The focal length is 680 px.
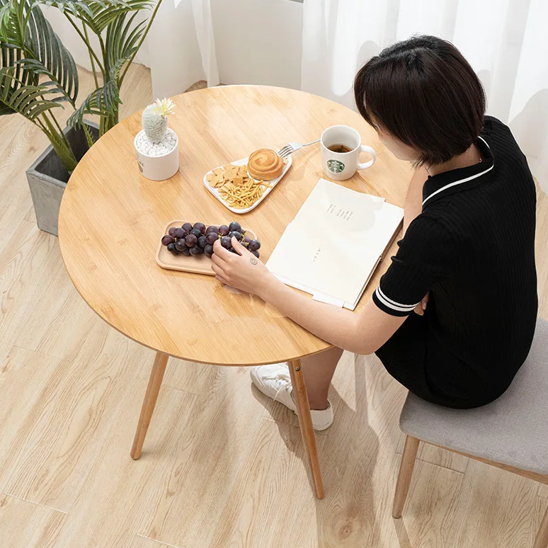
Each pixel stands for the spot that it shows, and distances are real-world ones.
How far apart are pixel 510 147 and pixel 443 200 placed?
207 mm

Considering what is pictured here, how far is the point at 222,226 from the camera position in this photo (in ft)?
4.61

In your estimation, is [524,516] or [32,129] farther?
[32,129]

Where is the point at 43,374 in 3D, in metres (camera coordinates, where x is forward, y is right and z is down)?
(2.06, -0.70, 0.30)

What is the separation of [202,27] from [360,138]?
1.26m

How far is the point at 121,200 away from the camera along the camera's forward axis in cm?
152

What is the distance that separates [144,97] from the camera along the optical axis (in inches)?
111

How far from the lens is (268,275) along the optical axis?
1.34 m

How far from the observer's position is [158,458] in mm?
1924

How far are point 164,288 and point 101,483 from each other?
2.56ft

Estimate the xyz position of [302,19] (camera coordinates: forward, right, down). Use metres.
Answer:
(2.51, 0.11, -0.94)

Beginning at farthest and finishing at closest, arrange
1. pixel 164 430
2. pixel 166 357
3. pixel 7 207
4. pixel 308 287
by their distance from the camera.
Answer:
pixel 7 207, pixel 164 430, pixel 166 357, pixel 308 287

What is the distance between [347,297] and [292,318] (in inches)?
4.9

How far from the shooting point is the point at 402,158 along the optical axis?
124 centimetres

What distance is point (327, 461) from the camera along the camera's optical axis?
1.93 metres

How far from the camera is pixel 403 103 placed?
114 centimetres

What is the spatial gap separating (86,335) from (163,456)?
477 mm

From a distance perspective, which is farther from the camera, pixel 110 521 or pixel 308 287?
pixel 110 521

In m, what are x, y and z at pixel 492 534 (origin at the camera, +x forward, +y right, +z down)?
(1.82, 0.58, 0.69)

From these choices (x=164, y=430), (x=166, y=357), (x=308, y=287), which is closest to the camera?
(x=308, y=287)

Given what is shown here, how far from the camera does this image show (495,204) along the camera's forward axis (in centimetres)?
122

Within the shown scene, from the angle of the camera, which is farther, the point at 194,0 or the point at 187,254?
the point at 194,0

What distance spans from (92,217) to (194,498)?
843 mm
